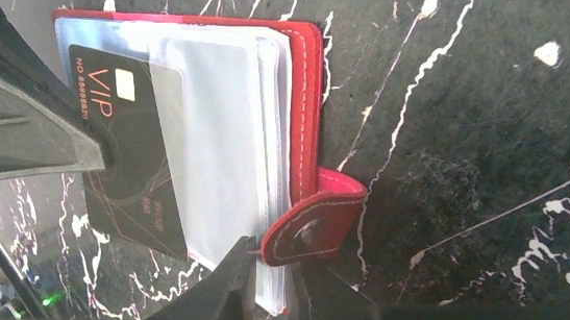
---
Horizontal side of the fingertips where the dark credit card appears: left
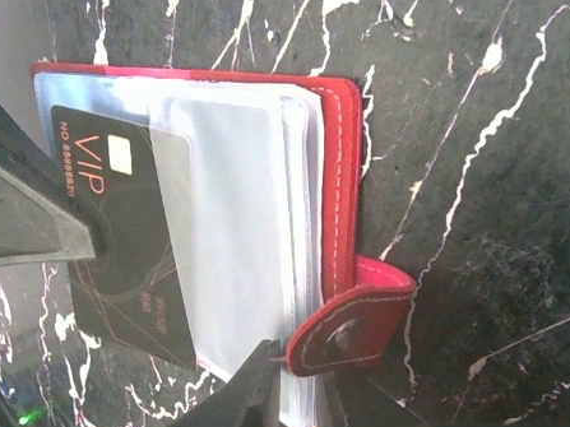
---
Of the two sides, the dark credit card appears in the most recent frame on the left.
